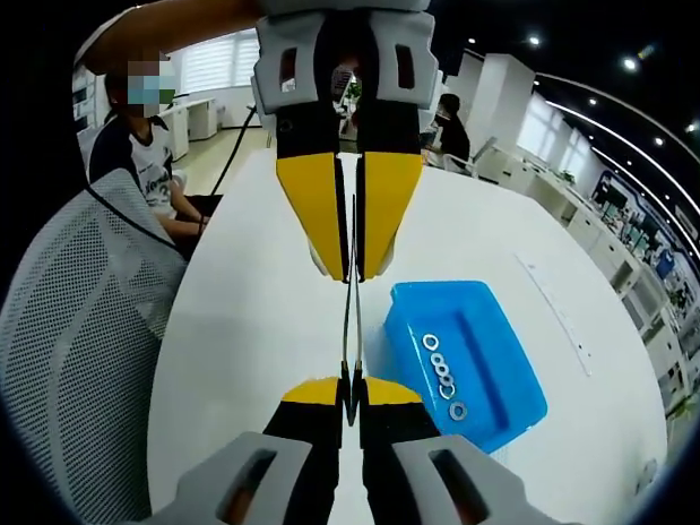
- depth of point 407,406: 7.3 cm
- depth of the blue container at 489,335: 21.9 cm
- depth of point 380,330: 23.7 cm
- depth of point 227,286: 24.3 cm
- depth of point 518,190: 237.6 cm
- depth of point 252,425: 14.4 cm
